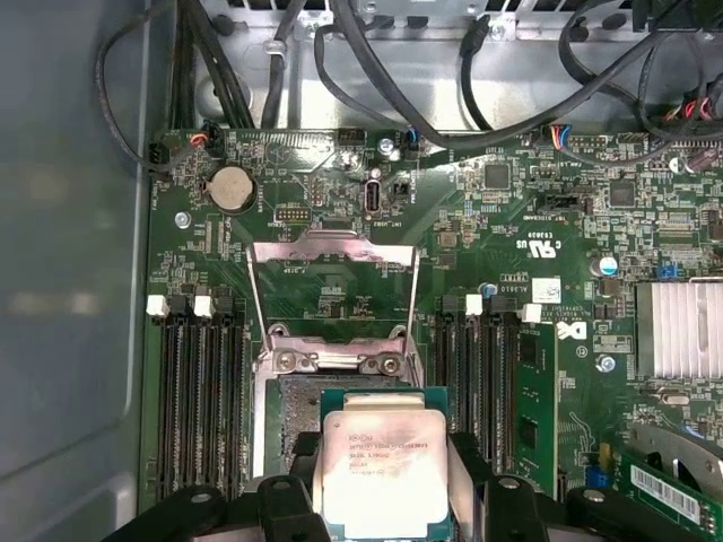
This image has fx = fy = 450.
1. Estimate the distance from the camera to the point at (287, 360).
around 199 mm
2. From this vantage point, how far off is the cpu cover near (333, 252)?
around 205 mm
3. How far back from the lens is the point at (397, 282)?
around 206 mm
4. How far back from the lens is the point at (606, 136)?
around 209 mm
